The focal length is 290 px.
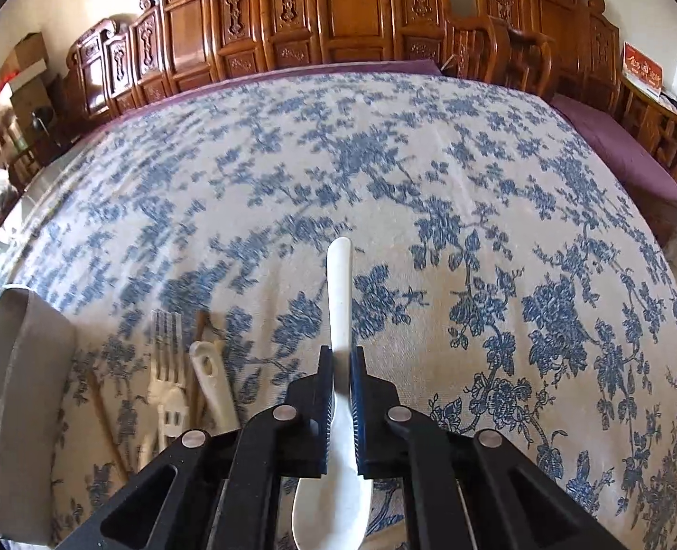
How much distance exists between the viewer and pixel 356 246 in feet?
0.597

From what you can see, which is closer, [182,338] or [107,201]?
[182,338]

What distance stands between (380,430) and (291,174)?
21.4 cm

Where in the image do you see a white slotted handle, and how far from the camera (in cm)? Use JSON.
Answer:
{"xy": [208, 372], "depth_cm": 13.2}

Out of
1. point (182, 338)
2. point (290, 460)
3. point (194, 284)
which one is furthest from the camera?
point (194, 284)

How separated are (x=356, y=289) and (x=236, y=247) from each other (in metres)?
0.089

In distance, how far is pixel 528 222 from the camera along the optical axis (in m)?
0.184

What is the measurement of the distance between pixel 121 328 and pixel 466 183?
28.2 centimetres

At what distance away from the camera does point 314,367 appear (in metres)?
0.138

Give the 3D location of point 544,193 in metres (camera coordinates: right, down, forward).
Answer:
(0.180, -0.073, 0.204)

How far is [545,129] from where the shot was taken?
284mm

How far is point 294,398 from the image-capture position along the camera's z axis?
3.44 inches

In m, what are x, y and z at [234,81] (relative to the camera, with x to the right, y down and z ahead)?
(-0.396, -0.739, 0.887)

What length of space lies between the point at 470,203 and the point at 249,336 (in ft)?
0.580

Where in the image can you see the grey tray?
[15,391]

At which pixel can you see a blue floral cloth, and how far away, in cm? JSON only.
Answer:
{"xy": [390, 178], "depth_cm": 22.1}

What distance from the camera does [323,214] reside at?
0.661ft

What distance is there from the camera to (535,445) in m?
0.099

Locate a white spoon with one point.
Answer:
[338, 296]

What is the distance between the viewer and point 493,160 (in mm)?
234

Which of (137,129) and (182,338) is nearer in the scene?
(182,338)
